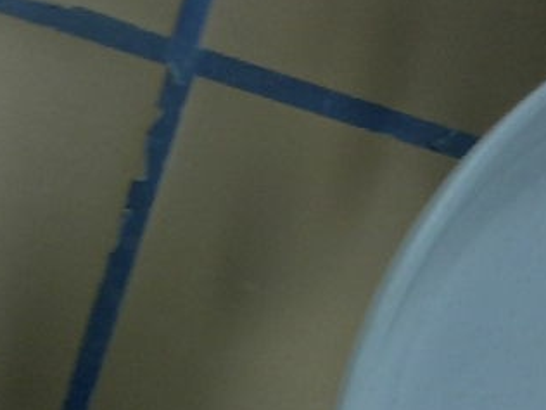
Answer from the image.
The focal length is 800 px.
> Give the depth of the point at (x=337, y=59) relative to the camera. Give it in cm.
Approx. 29.7 centimeters.
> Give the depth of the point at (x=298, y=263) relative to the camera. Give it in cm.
Approx. 30.7 centimeters.
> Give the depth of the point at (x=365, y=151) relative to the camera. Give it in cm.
Approx. 30.4 centimeters.
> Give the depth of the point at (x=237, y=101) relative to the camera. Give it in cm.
Approx. 29.3 centimeters.
